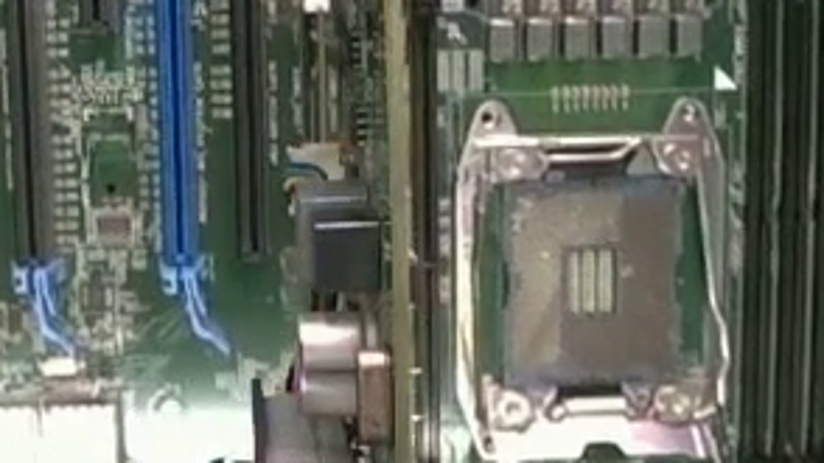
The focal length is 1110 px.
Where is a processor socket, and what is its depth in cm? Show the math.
Position in the image: (592, 284)
Edges: (588, 137), (592, 446)
Size in pixels = √((592 - 588)² + (446 - 137)²) = 309 px
Actual size ≈ 8.6 cm
Distance from the camera = focal length × actual size / size in pixels = 1110 × 8.6 / 309 = 30.9 cm
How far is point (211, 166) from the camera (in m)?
0.308
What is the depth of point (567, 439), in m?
0.308
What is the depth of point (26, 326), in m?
0.314
